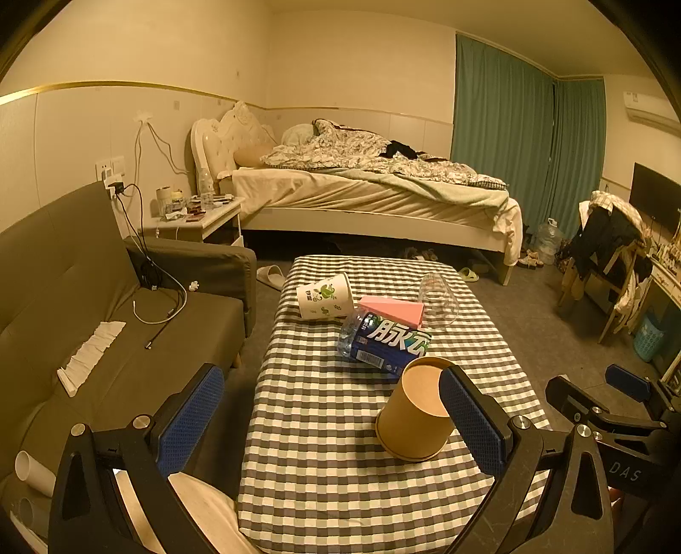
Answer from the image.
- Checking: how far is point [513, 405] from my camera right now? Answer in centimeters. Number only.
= 27.4
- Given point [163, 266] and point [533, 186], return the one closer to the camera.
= point [163, 266]
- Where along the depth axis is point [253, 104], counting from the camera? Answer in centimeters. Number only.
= 193.8
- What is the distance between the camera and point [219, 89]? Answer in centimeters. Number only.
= 132.1
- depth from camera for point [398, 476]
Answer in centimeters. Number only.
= 21.2
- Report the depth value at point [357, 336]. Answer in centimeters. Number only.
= 31.1
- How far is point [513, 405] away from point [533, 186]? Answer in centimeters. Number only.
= 355.0
